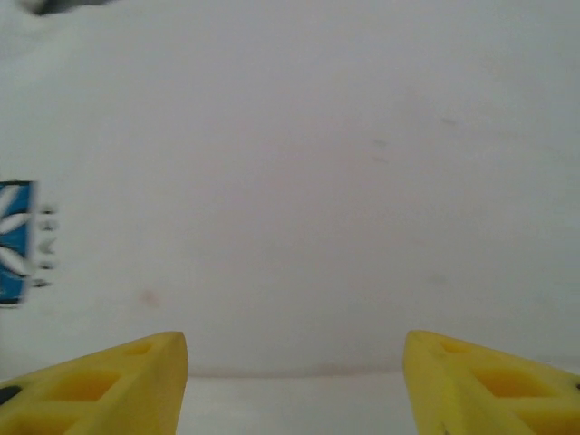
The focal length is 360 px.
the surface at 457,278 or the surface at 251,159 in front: the surface at 457,278
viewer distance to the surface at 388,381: 154 mm
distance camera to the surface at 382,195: 170 mm
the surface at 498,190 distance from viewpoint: 160 mm
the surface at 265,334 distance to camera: 168 mm
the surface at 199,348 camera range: 173 mm
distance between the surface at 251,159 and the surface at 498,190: 120 mm
